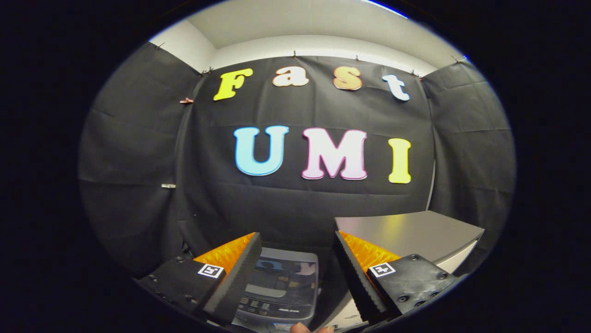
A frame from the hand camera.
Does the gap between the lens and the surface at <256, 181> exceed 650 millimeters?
yes
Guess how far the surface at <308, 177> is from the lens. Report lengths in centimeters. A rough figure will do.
81 centimeters
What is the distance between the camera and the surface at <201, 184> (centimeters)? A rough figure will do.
86 centimeters
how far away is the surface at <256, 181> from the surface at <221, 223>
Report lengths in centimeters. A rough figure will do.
41 centimeters
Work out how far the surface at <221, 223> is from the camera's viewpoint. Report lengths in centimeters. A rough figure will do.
85 centimeters
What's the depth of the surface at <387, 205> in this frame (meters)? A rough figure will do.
0.76 meters
